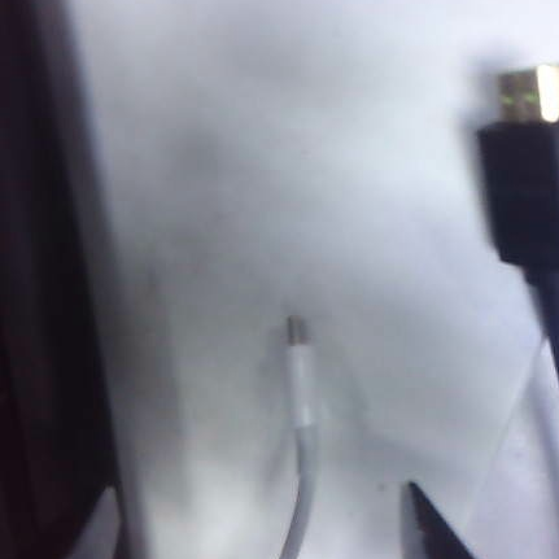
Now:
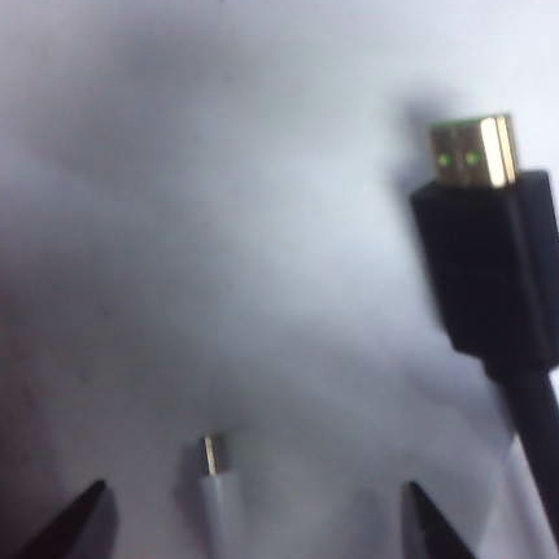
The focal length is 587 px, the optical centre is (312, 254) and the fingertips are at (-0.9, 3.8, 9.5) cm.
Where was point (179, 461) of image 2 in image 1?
[268, 339]
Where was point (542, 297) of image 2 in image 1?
out of view
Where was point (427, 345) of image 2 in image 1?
[479, 262]
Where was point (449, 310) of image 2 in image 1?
[499, 225]
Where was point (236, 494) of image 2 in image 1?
[312, 366]
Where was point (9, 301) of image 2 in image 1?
[143, 206]
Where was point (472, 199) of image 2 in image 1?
[527, 131]
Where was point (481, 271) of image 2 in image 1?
[529, 190]
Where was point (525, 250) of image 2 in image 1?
out of view
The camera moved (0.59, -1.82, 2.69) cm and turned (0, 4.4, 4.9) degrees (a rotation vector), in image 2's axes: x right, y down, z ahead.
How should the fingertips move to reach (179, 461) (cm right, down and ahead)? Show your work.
Match in image 1: (268, 339)
Lens distortion: small
Corrected for the turn = (268, 339) rotated by (0, -4.4, -4.9) degrees = (230, 345)
Shift in y = 345 - 461 = -116 px
Pixels from centre = 345 - 254 = 91 px
Depth = (focal length · move down - pixels from centre · move ahead) / shift = (587 · (-1.82) - 91 · 2.69) / (-116) = (-1068.34 - 244.79) / (-116) = -1313.13 / (-116) = 11.3 cm
Right of the camera = (x - centre x) · depth / focal length = (179 - 312) · 11.3 / 587 = -2.6 cm
Down from the camera = (y - centre y) · depth / focal length = (461 - 254) · 11.3 / 587 = 4.0 cm
From the fingertips = (right, down, depth) - fingertips = (-2.6, 4.0, 11.3) - (-0.9, 3.8, 9.5) = (-1.7, 0.2, 1.8) cm
If I closed now, would that point be between the fingertips? no
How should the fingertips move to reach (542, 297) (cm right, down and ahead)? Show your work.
Match in image 1: out of view, so can't triangulate
Estimated depth ≈ 8.7 cm
Right of the camera = (x - centre x) · depth / focal length = (542 - 312) · 8.7 / 587 = 3.4 cm
Down from the camera = (y - centre y) · depth / focal length = (297 - 254) · 8.7 / 587 = 0.6 cm
From the fingertips = (right, down, depth) - fingertips = (3.4, 0.6, 8.7) - (-0.9, 3.8, 9.5) = (4.3, -3.2, -0.8) cm
If I closed now, would that point be between the fingertips? no
